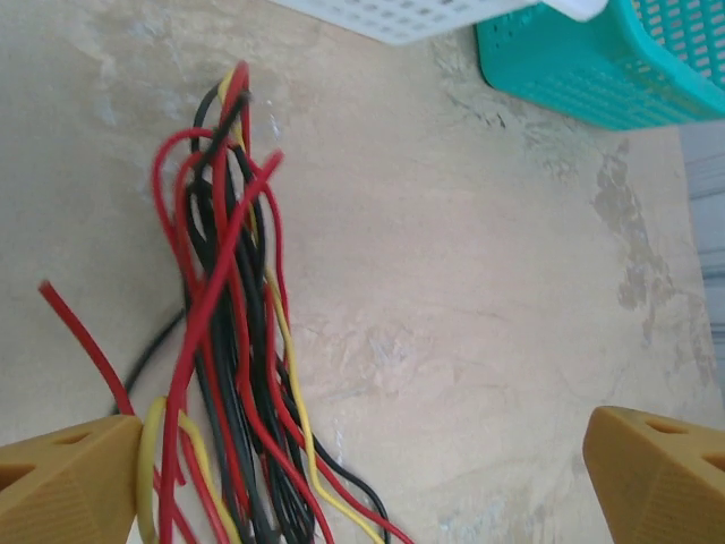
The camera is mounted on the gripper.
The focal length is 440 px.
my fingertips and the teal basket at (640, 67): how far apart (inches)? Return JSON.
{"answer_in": 9.7}

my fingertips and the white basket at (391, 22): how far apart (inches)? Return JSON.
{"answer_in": 8.0}

